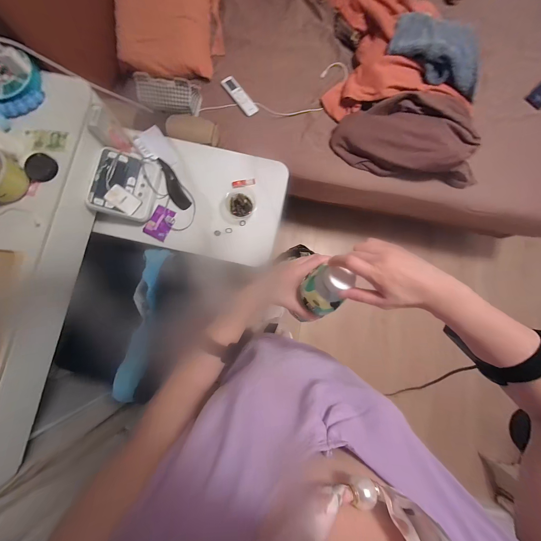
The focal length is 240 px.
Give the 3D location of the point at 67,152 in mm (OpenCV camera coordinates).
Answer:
(-561, -327, 652)

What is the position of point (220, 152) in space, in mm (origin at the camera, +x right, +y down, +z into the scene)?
(-178, -424, 847)

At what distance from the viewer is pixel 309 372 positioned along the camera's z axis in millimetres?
332

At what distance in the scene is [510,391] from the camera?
11.33 inches

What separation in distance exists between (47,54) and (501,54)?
5.661 feet

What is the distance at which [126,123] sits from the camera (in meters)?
0.83

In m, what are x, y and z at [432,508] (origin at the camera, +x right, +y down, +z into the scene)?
(0.125, 0.183, 0.182)

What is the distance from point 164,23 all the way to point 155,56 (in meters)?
0.11

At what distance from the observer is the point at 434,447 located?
127.7 cm

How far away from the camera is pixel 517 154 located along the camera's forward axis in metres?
1.14

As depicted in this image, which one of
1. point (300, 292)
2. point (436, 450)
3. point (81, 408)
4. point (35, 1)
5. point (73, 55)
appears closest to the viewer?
point (300, 292)

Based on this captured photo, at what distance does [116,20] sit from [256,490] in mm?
1333

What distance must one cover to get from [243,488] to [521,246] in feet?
6.28

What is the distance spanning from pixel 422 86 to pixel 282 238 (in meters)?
0.86

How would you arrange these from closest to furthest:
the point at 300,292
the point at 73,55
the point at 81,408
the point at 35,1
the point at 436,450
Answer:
the point at 300,292 < the point at 35,1 < the point at 73,55 < the point at 81,408 < the point at 436,450

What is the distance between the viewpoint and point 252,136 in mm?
927

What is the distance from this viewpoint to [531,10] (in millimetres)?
934

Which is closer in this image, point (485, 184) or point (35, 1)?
point (35, 1)

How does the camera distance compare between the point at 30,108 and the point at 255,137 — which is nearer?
the point at 30,108

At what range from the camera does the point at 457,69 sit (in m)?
0.77

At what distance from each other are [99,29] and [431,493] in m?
1.35

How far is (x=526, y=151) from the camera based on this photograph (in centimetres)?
110.3

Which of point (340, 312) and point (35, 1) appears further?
point (340, 312)
